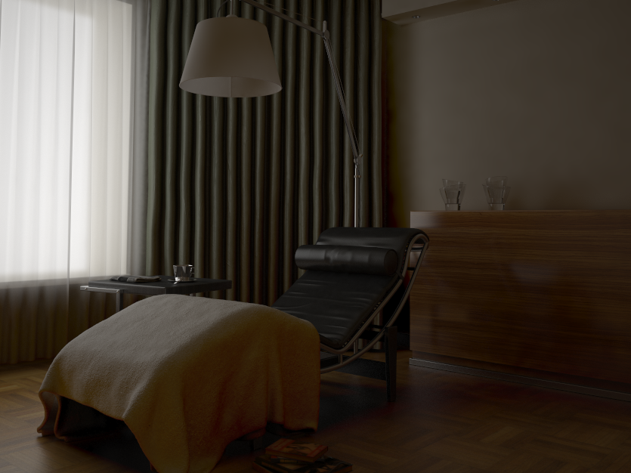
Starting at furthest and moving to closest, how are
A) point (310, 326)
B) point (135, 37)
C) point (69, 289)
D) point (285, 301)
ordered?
point (135, 37), point (69, 289), point (285, 301), point (310, 326)

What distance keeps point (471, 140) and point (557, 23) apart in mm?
833

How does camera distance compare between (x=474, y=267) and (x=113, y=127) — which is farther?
(x=113, y=127)

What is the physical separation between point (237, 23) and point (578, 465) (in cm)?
210

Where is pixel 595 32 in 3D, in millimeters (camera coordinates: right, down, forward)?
(1553, -1134, 3693)

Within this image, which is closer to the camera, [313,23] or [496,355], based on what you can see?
[496,355]

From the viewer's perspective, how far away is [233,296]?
13.9 feet

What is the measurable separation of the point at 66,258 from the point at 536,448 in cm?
267

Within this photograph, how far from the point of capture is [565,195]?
382 cm

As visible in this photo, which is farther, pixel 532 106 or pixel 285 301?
pixel 532 106

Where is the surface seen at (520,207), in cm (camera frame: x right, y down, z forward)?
(121, -17, 399)

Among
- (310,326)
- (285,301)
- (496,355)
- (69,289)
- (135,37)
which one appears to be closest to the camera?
(310,326)

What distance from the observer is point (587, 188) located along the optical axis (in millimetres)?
3743

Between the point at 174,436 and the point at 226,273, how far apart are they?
2175mm

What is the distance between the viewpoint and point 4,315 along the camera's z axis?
3603 mm

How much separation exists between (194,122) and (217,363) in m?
2.34

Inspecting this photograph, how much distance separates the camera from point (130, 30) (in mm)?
4164

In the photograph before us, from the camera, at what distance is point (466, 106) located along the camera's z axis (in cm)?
419

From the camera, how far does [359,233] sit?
3495 mm

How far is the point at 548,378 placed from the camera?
349 centimetres

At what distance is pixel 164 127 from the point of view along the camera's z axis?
4.26 m

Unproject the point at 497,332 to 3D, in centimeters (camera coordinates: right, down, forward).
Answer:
(96, 51, 362)

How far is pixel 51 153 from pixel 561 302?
2879 millimetres
